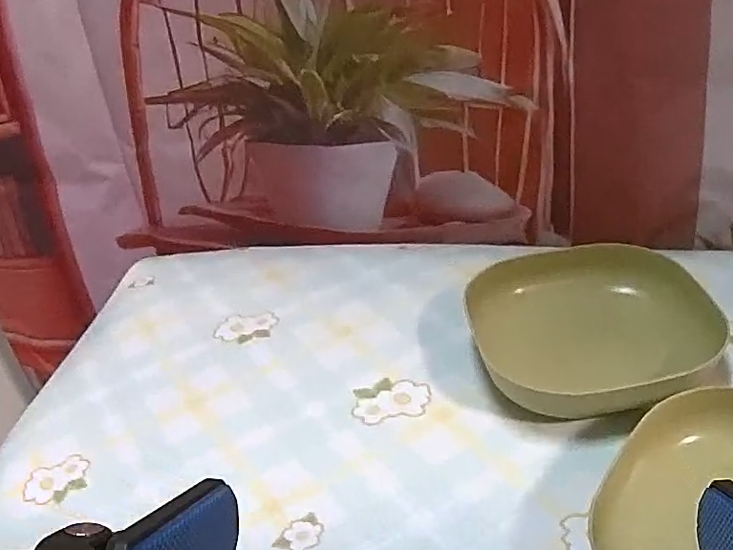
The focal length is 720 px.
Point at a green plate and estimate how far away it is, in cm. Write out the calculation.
Pixel: (587, 329)
Opposite edges: (477, 350), (716, 304)
Size in the image = sqrt((716 - 477)**2 + (350 - 304)**2) = 243 px
Actual size ~ 14.6 cm
Distance from the camera = focal length * actual size / size in the image = 720 * 14.6 / 243 = 43.3 cm
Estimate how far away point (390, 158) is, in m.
0.603
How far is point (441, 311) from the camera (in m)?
0.478
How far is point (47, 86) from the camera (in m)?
0.604
